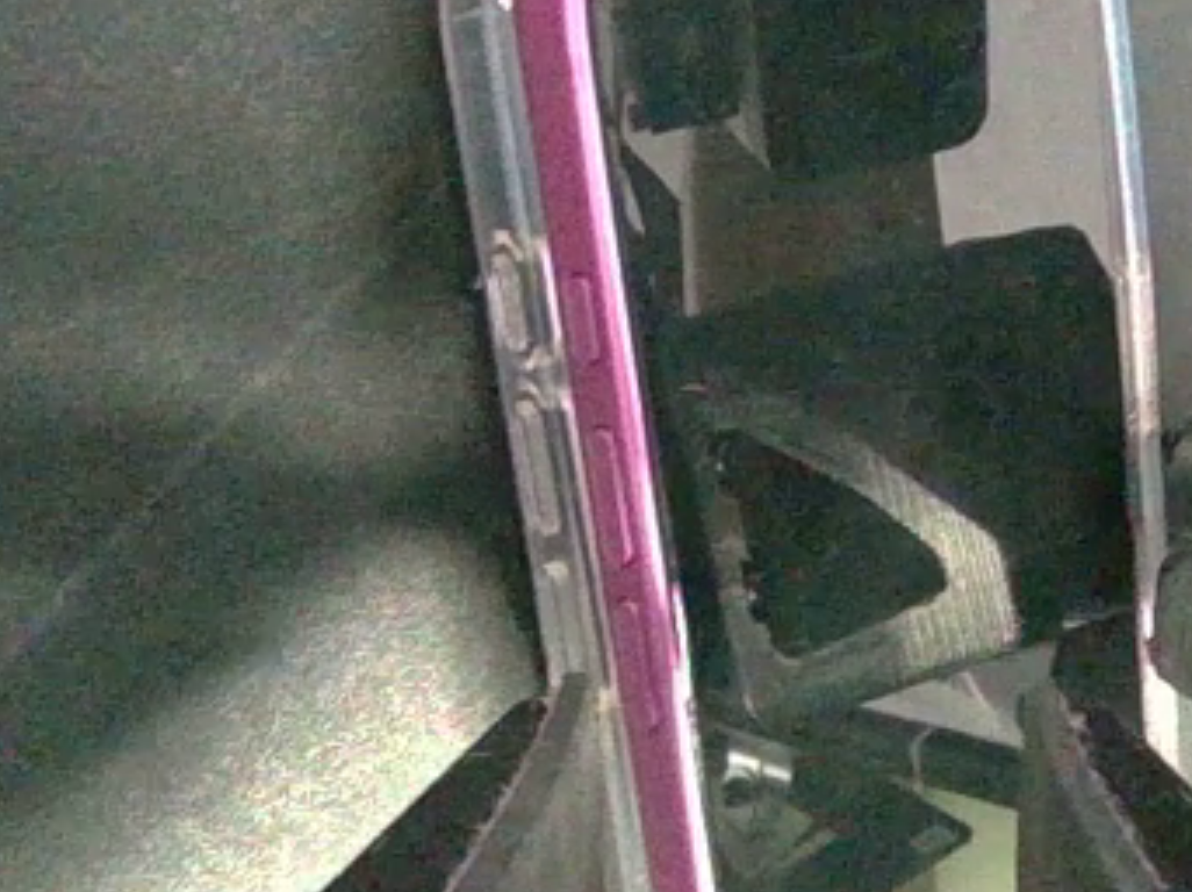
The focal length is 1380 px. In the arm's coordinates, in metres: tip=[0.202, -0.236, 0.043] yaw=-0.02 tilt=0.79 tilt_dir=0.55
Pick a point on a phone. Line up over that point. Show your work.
Phone: at (792, 81)
Where the gripper would land: (634, 689)
Gap right in the image ≈ 0.015 m
Gap up in the image ≈ 0.051 m
Image right, in the arm's axes = (cos(yaw), sin(yaw)) = (cos(-0.02), sin(-0.02)) = (1.000, -0.020)
Image up, in the arm's axes = (-sin(yaw), cos(yaw)) = (0.020, 1.000)
Move = gap right × image right + gap up × image up = 0.015 × (1.000, -0.020) + 0.051 × (0.020, 1.000) = (0.016, 0.051) m
Target = tip + move = (0.202, -0.236) + (0.016, 0.051) = (0.218, -0.185) m
Length of the move = √(0.016² + 0.051²) = 0.053 m
Lined up before moving (within 0.02 m)? 0.053 ≥ 0.02, so no
